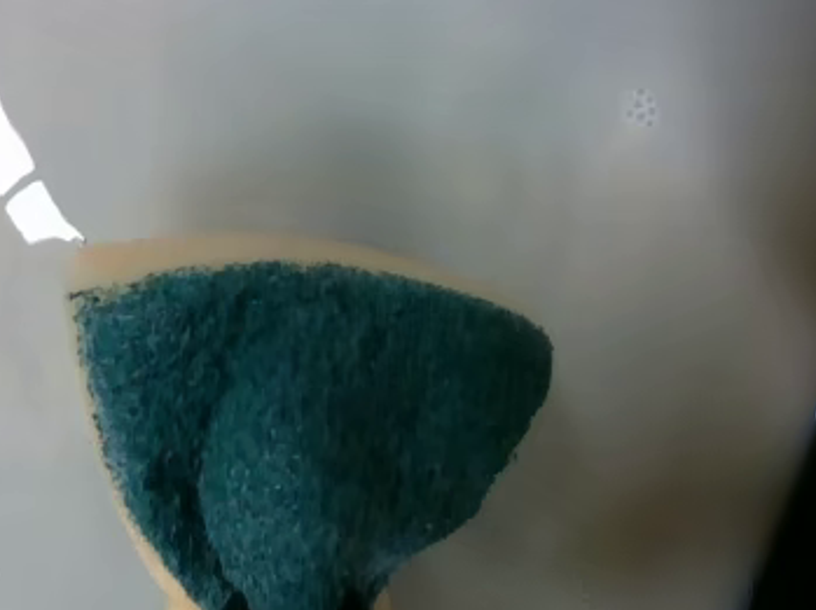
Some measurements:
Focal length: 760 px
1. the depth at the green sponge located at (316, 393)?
Around 9.7 cm.
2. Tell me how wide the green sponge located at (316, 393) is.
Around 4.8 cm.
